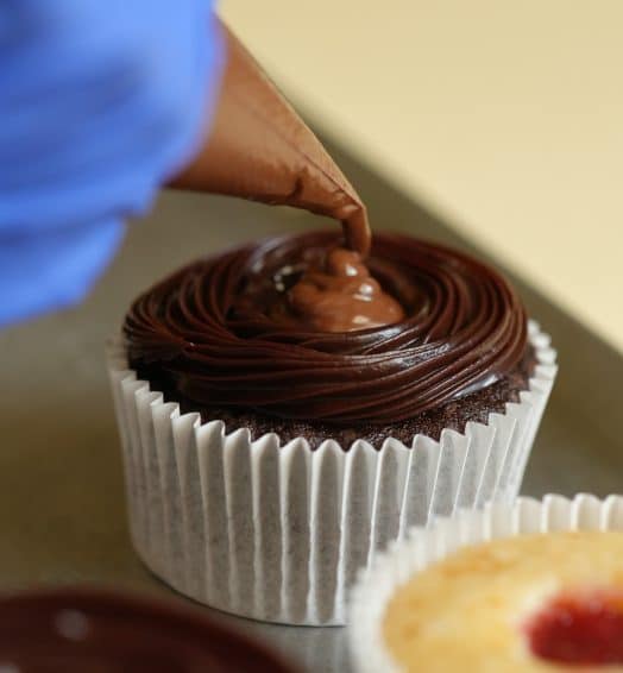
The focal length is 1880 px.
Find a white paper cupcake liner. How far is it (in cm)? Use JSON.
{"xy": [297, 497], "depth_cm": 28.4}
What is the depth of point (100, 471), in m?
0.335
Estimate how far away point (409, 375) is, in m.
0.283
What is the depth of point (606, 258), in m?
0.381
